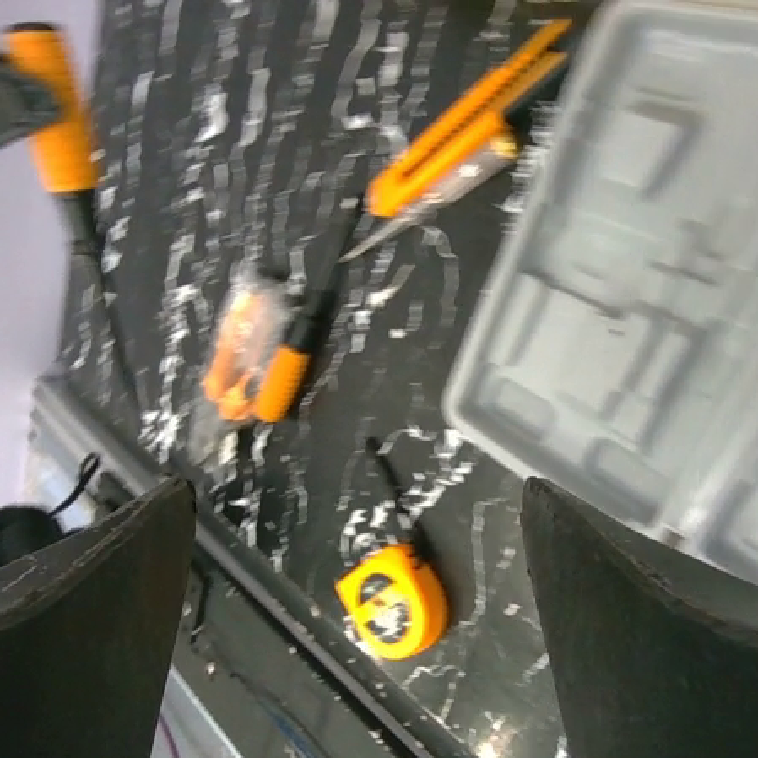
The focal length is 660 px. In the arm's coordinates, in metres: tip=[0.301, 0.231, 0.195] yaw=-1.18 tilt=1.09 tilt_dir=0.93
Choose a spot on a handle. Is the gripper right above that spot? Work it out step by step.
Handle: at (36, 49)
Going straight down, the gripper lands at: (660, 453)
Error right in the image ≈ -0.130 m
Error up in the image ≈ 0.143 m
Image right, in the arm's axes = (cos(yaw), sin(yaw)) = (cos(-1.18), sin(-1.18)) = (0.381, -0.925)
Image up, in the arm's axes = (-sin(yaw), cos(yaw)) = (0.925, 0.381)
Move = error right · image right + error up · image up = -0.130 · (0.381, -0.925) + 0.143 · (0.925, 0.381) = (0.083, 0.175) m
Goal = tip + move = (0.301, 0.231) + (0.083, 0.175) = (0.384, 0.406) m
Distance to move = √(0.083² + 0.175²) = 0.194 m
Lined up (within 0.02 m)? 0.194 ≥ 0.02, so no
